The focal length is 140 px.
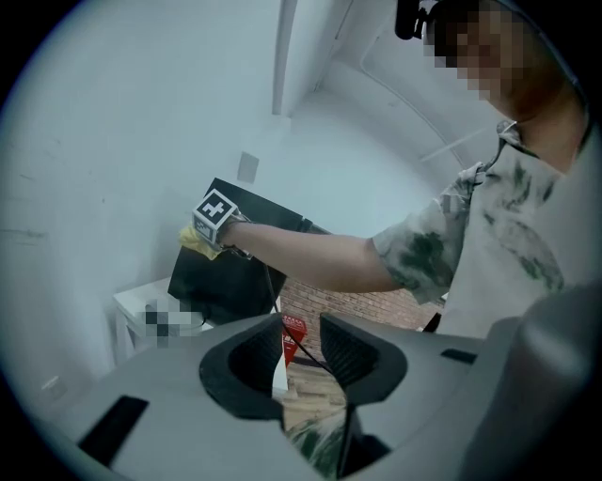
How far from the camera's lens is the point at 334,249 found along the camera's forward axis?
0.737 ft

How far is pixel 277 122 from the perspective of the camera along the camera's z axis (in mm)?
1069

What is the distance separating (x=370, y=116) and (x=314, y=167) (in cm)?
127.0

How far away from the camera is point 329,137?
1285mm

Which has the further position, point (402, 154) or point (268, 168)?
point (402, 154)

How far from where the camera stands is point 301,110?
4.066 feet

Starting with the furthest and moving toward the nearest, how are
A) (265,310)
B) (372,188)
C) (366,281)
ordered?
(372,188) → (265,310) → (366,281)

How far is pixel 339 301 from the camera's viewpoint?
142.3 cm

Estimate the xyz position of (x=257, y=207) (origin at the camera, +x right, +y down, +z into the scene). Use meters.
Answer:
(-0.143, -0.115, 0.444)

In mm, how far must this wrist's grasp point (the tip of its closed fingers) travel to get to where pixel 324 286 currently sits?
138

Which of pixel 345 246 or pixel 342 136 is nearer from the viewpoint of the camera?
pixel 345 246

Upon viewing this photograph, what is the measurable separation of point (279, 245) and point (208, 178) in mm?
790

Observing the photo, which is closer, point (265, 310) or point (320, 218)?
point (265, 310)

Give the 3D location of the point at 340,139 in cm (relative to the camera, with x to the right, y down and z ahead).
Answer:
(43.1, -112.0, 131.2)

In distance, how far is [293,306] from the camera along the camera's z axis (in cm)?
133.2

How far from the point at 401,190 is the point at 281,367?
77.83 inches

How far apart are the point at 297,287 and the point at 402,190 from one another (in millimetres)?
1669

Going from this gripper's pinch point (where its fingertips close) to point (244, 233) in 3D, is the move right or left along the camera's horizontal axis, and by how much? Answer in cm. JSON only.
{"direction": "left", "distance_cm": 12.2}

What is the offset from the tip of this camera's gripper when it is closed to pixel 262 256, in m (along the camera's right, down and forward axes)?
(-0.081, -0.027, 0.156)

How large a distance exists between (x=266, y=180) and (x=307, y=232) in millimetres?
916

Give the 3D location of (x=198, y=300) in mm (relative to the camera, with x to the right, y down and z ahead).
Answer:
(-358, 204, 415)

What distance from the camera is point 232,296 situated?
1.393 ft

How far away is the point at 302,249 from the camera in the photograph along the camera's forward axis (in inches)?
9.29

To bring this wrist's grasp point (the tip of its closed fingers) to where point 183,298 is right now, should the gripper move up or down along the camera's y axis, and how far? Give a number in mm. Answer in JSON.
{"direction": "down", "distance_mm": 150}

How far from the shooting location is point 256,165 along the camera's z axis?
996 millimetres

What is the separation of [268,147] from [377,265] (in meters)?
1.381

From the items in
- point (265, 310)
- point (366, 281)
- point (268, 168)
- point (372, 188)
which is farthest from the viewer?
point (372, 188)
